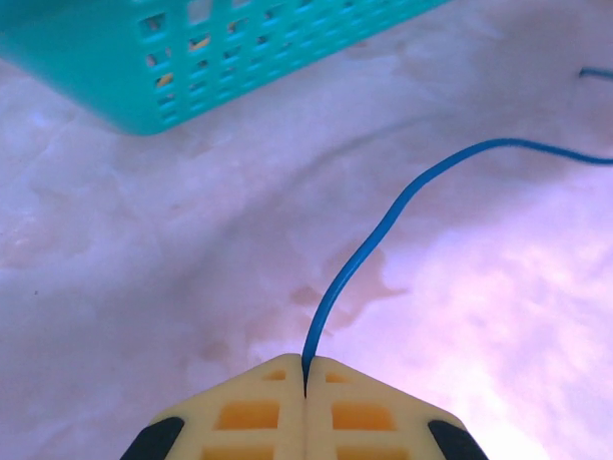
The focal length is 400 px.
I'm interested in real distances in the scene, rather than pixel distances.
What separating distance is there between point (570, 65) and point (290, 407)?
0.21 meters

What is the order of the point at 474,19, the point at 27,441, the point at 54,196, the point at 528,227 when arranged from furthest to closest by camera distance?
the point at 474,19 → the point at 528,227 → the point at 54,196 → the point at 27,441

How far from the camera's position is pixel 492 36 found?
7.49 inches

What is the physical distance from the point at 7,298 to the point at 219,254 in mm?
71

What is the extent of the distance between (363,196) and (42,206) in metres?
0.12

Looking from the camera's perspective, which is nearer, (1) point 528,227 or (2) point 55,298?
(2) point 55,298

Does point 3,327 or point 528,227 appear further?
point 528,227

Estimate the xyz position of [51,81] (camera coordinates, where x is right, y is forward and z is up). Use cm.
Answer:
(-5.9, 9.1, 3.5)

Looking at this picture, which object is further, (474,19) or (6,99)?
(474,19)

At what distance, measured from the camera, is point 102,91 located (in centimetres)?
10.2

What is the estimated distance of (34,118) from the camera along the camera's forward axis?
5.77 inches

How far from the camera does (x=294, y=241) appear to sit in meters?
0.15

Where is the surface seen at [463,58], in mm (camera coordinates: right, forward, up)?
(73, 184, 80)

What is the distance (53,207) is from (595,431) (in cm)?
21.6

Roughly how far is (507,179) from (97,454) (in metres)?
0.18

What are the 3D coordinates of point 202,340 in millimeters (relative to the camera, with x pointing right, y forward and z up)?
(-36, 135, -38)

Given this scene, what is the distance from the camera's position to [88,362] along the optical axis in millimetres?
128

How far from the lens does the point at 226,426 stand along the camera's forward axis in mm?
70

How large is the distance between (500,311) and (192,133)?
139 mm

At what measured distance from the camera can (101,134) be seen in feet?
0.49

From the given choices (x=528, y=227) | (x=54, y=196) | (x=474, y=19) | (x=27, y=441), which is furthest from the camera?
(x=474, y=19)

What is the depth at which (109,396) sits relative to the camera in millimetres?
126

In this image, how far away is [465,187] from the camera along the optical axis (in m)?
0.17
